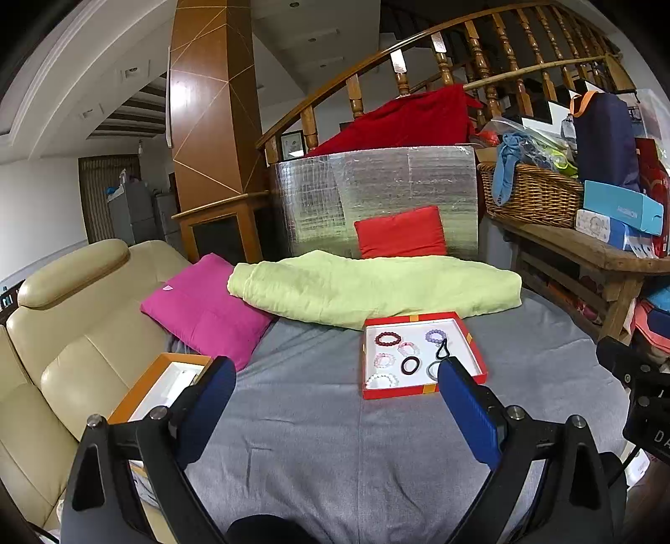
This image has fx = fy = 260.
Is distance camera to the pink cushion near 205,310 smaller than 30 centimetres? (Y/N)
N

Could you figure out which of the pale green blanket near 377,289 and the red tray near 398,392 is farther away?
The pale green blanket

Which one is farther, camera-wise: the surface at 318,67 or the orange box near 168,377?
The surface at 318,67

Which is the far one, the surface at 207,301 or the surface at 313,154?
The surface at 313,154

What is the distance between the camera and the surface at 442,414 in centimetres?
40.9 centimetres

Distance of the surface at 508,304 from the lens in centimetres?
66.4 centimetres

